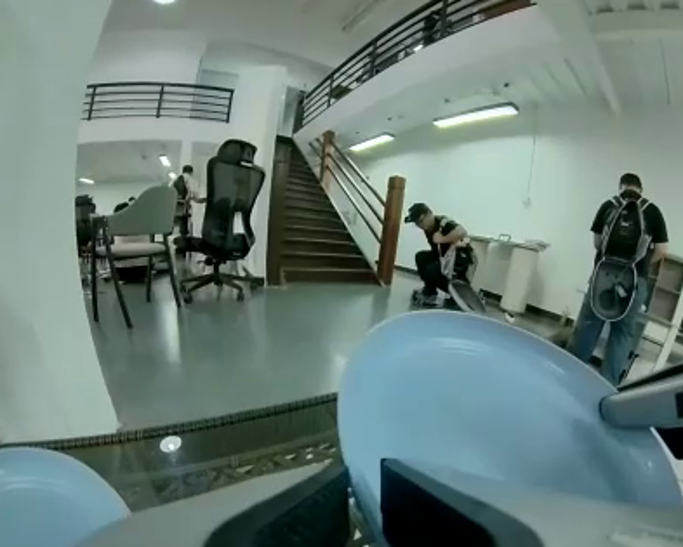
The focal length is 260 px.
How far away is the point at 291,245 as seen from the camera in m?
3.10

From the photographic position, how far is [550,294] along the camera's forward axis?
8.291 feet

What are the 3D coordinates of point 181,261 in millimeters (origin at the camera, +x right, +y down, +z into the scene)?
(-1886, -206, 2920)

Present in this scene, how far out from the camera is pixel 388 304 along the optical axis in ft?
7.47

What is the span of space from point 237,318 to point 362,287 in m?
1.56

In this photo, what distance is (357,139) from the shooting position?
16.778ft

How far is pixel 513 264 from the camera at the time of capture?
251.1cm

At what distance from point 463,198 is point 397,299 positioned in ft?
6.99

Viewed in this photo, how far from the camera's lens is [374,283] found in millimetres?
3123

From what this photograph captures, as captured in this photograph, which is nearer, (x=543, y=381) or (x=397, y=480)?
(x=397, y=480)

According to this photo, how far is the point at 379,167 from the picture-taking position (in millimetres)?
5179

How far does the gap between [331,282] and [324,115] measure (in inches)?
136.56

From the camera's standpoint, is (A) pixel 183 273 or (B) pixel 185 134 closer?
(A) pixel 183 273

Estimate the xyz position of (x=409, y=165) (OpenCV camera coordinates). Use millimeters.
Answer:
(1155, -1926, 4535)

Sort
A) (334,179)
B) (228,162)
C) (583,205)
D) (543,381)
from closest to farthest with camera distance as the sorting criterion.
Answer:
1. (543,381)
2. (228,162)
3. (583,205)
4. (334,179)

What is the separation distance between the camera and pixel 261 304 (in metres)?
1.91

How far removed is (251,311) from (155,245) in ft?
2.52

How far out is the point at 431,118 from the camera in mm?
3885

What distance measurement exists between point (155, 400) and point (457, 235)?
2425mm

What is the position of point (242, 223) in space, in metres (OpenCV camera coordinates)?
(-0.747, -0.398, 1.980)

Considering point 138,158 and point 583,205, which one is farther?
point 138,158

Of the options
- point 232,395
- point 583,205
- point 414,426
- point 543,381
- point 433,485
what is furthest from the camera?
point 583,205

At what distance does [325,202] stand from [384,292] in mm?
2142
